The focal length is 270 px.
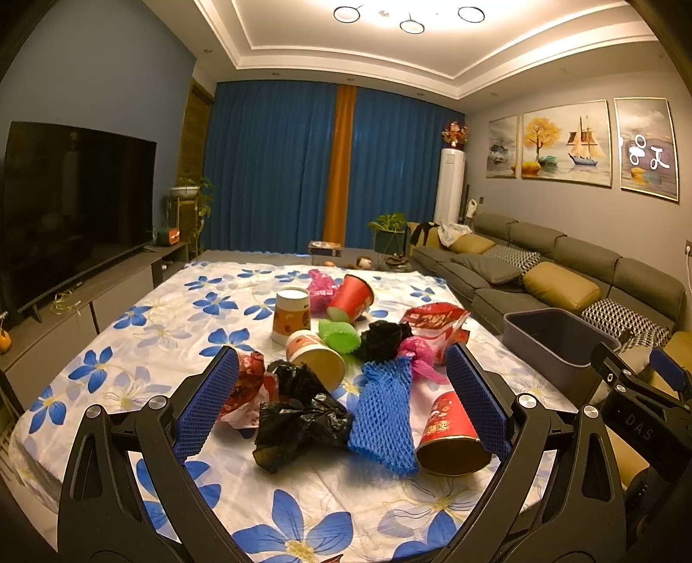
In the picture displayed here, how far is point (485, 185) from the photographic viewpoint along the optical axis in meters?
2.893

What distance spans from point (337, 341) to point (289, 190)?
3135 mm

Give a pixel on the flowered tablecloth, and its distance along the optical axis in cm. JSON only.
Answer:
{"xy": [143, 338], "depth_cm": 34.0}

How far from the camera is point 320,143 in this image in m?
3.070

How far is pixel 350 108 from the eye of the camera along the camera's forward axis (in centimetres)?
297.2

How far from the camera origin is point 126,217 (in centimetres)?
132.5

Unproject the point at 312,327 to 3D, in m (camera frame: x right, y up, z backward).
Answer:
(-0.055, -0.093, -0.467)

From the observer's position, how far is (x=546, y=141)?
5.751 ft

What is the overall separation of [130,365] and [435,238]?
2.964 metres

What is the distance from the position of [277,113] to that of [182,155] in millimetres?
1330

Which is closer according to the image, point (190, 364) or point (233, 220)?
point (190, 364)

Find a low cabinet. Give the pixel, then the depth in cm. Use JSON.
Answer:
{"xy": [124, 294], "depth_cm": 112.3}

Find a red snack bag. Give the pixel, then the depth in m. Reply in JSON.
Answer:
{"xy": [437, 323], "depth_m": 0.422}

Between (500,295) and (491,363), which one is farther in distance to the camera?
(500,295)

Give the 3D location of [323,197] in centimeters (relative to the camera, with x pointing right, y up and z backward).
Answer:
(-25.6, 100.2, -327.2)

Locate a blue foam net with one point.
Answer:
(383,411)

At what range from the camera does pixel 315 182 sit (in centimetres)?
320.1

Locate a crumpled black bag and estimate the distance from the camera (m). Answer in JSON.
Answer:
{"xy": [299, 425], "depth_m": 0.203}

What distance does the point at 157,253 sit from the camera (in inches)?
62.93

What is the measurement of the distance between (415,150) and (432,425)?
365.0 cm

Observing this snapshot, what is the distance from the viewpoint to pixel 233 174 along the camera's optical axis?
302.4 cm

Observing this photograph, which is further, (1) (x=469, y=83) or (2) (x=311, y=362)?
(1) (x=469, y=83)
